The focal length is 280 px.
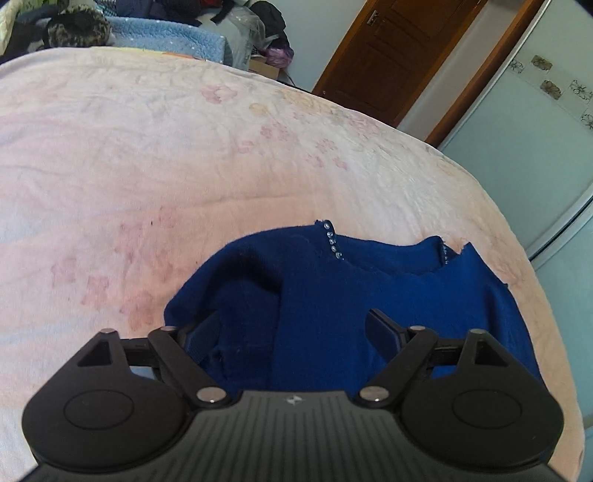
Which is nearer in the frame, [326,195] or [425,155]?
[326,195]

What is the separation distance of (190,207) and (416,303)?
197 millimetres

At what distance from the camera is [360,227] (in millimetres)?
275

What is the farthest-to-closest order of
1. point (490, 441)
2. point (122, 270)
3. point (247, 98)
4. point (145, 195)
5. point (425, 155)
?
point (425, 155)
point (247, 98)
point (145, 195)
point (122, 270)
point (490, 441)

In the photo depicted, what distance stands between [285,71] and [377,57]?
0.76 m

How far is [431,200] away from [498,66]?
123.5 centimetres

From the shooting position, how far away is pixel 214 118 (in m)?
0.28

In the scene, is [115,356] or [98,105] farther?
[98,105]

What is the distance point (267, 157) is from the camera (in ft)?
0.91

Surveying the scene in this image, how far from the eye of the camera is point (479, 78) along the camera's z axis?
96.7 cm

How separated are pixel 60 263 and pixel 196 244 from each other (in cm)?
9.3

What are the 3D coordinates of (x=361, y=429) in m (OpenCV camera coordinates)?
(0.014, 0.038, 0.046)

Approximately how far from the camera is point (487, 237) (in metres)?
0.48

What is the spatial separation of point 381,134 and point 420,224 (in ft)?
0.83

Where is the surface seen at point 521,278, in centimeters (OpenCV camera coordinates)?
(51.4, 7.5, 46.6)

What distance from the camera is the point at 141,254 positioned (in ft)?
0.50

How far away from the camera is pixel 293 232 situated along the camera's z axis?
0.634 feet

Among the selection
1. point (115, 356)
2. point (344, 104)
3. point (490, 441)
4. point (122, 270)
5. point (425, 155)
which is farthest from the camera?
point (344, 104)

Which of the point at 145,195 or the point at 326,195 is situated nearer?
the point at 145,195

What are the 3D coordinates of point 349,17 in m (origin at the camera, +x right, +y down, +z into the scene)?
(0.412, -1.730, 1.532)

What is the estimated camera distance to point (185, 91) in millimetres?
292

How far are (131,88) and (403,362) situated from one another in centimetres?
36.9

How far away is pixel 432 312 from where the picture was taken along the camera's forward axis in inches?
8.51
